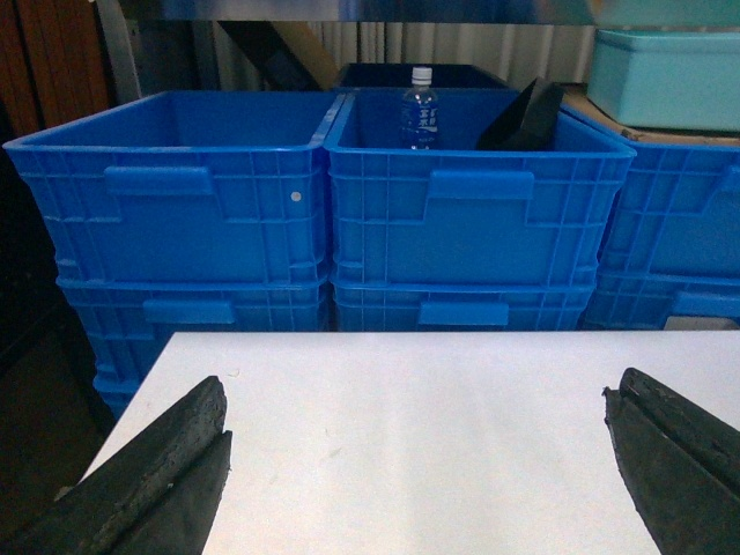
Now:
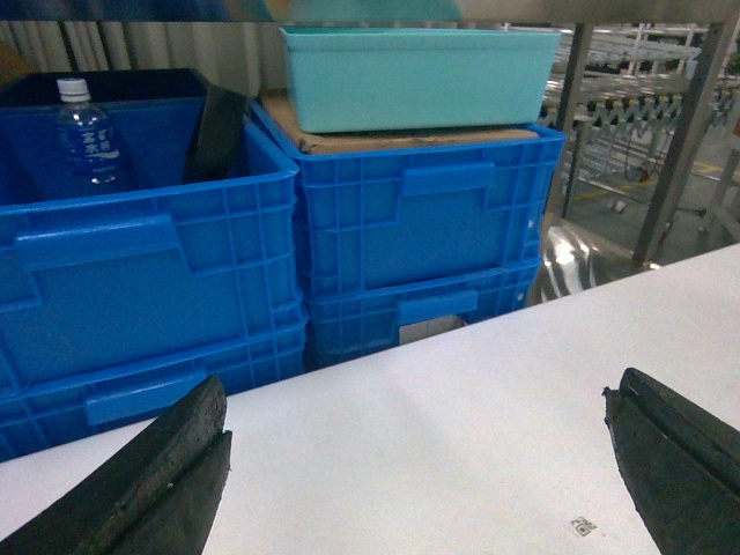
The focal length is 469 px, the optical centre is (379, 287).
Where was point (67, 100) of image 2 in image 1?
[416, 83]
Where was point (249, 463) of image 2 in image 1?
[543, 382]
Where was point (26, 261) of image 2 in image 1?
[431, 190]
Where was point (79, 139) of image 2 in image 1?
[418, 114]
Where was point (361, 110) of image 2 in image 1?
[684, 108]
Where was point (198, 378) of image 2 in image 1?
[502, 310]
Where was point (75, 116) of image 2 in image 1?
[417, 96]
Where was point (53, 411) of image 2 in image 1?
[397, 307]
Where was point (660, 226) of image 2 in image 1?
out of view
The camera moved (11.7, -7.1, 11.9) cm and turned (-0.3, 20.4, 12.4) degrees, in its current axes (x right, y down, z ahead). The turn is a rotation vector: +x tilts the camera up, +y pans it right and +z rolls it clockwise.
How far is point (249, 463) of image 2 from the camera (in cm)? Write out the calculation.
Match in image 1: (543, 382)
Lens distortion: small
With the camera's turn undone = (543, 382) rotated by (0.3, -20.4, -12.4) degrees = (386, 356)
Disparity in x = 386 - 249 = 137 px
Pixels from centre = 386 - 379 = 7 px
Depth = (focal length × move right - pixels from centre × move ahead) / disparity = (469 × 11.7 - 7 × 11.9) / 137 = (5487.3 - 83.3) / 137 = 5404 / 137 = 39.4 cm
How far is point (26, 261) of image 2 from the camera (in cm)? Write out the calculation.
Match in image 1: (431, 190)
Lens distortion: small
With the camera's turn undone = (431, 190) rotated by (0.3, -20.4, -12.4) degrees = (239, 194)
Disparity in x = 239 - 26 = 213 px
Pixels from centre = 239 - 379 = -140 px
Depth = (focal length × move right - pixels from centre × move ahead) / disparity = (469 × 11.7 - (-140) × 11.9) / 213 = (5487.3 - (-1666)) / 213 = 7153.3 / 213 = 33.6 cm
